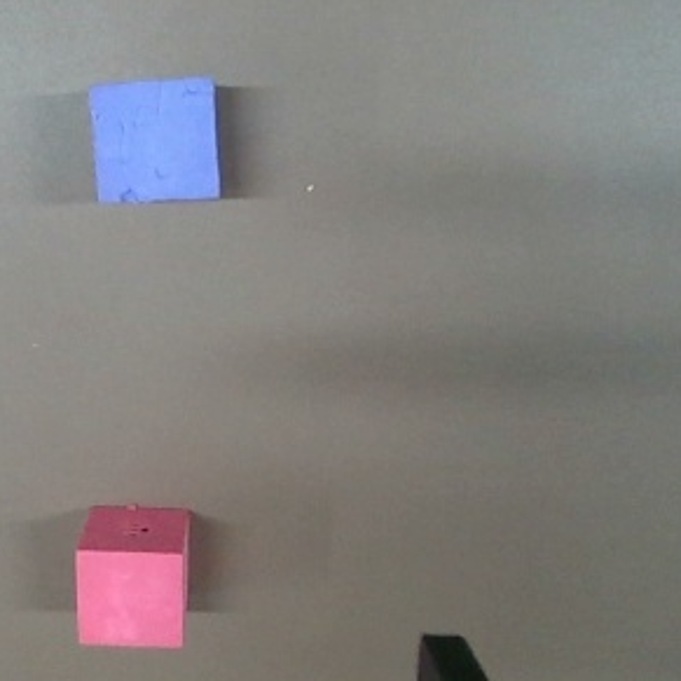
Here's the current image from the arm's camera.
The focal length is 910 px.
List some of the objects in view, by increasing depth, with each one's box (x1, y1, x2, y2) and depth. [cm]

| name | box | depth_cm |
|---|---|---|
| blue cube | [89, 77, 220, 204] | 45.2 |
| pink cube | [75, 505, 192, 648] | 50.3 |

